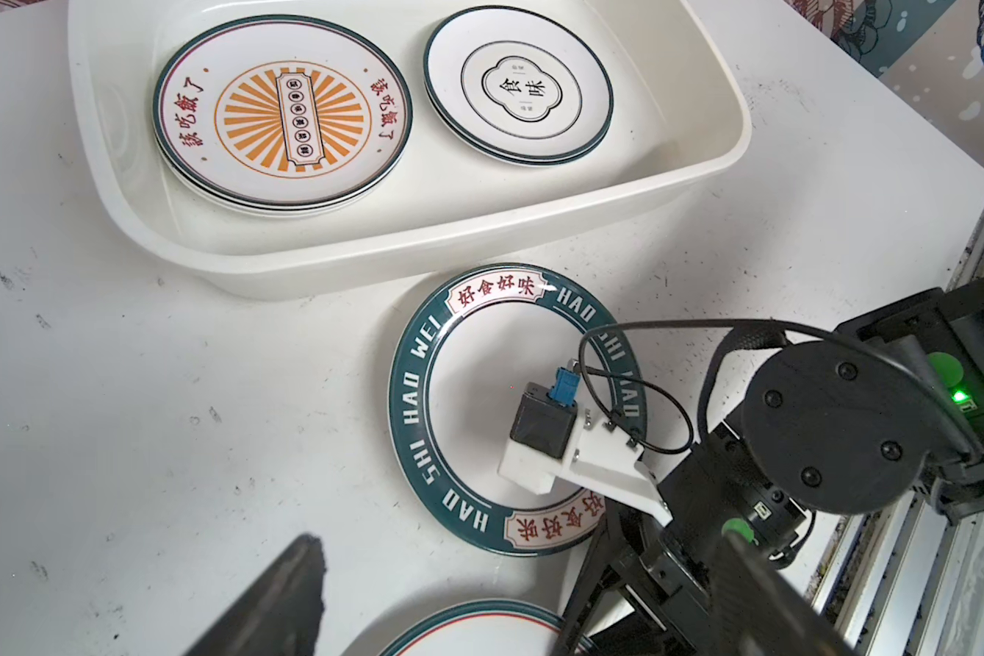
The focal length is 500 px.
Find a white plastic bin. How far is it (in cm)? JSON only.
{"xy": [395, 259], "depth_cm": 30.4}
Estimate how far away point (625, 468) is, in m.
0.27
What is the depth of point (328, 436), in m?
0.31
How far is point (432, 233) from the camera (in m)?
0.29
